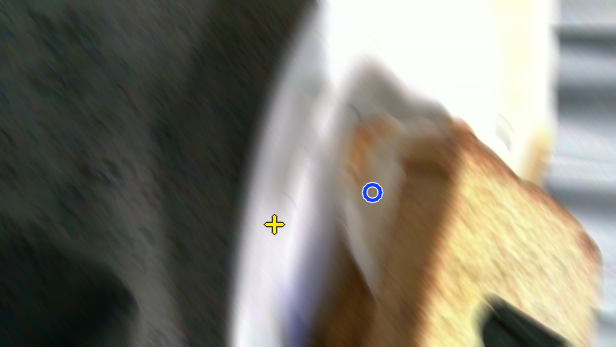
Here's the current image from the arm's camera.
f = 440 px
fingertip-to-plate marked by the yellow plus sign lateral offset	0.6 centimetres to the left
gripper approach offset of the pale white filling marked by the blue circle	5.6 centimetres
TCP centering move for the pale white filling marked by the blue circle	2.9 centimetres to the right, 0.3 centimetres up
